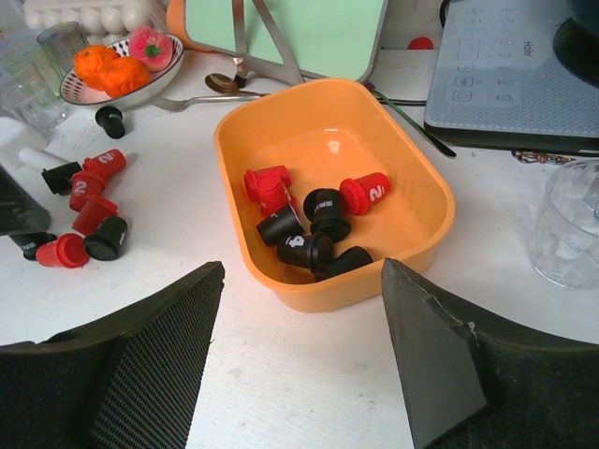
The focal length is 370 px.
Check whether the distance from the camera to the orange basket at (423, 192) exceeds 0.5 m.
no
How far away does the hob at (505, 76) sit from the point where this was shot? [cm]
Close to 37.1 cm.
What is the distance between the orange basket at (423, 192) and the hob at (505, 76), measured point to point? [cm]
It's about 17.6 cm.
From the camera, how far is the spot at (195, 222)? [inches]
The depth is 15.4 in.
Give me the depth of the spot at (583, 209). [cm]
Maybe 28.5 cm.
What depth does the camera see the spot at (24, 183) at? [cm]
Close to 49.6 cm.
